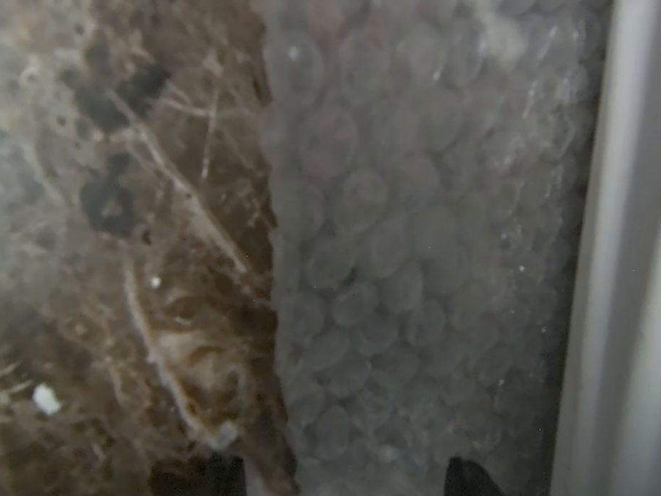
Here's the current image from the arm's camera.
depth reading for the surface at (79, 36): 70 mm
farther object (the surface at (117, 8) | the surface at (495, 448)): the surface at (495, 448)
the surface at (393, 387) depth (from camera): 114 mm
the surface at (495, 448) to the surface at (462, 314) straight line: 40 mm
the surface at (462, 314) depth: 116 mm
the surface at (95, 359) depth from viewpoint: 85 mm
